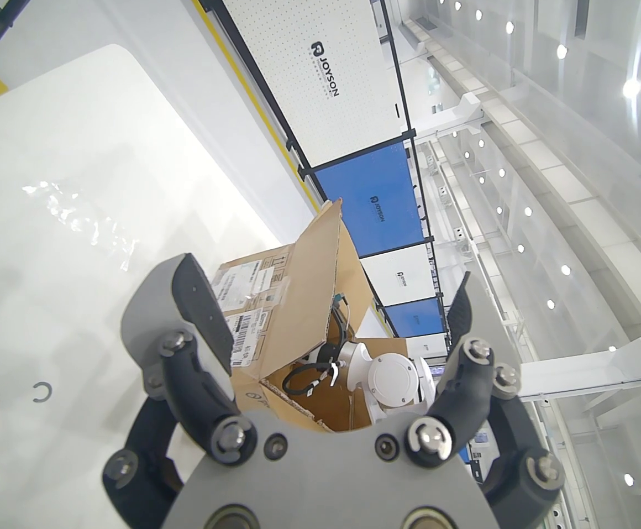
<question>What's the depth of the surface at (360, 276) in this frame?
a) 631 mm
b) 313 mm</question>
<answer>a) 631 mm</answer>
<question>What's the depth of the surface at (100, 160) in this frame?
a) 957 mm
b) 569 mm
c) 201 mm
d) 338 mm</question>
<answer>d) 338 mm</answer>
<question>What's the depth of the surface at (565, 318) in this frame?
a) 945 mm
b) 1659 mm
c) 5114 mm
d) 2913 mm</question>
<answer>c) 5114 mm</answer>
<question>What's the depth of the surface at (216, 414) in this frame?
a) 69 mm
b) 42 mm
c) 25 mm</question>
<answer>a) 69 mm</answer>
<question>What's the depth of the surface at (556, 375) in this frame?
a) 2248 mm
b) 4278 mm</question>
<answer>b) 4278 mm</answer>
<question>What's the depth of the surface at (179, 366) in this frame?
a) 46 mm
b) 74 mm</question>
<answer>b) 74 mm</answer>
